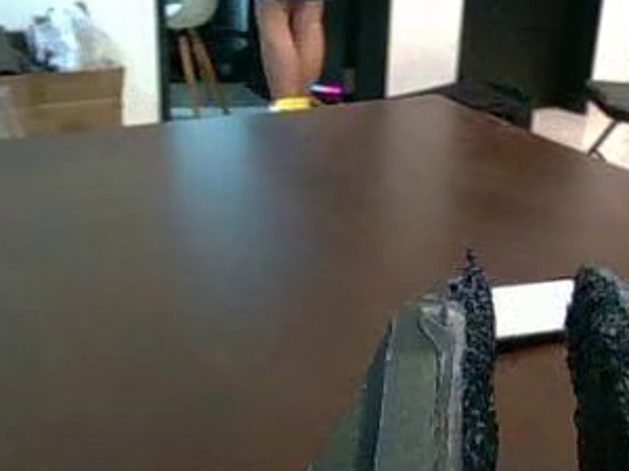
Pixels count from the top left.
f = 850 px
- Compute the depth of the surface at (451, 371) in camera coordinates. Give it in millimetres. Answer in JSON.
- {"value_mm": 82}
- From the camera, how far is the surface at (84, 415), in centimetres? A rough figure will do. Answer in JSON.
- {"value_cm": 37}
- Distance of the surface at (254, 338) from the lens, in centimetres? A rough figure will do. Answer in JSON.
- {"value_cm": 44}
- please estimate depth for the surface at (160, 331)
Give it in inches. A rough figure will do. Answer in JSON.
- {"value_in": 17}
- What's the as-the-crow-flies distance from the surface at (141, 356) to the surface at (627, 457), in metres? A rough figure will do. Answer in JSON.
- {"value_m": 0.36}
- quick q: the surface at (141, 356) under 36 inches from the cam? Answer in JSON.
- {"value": true}
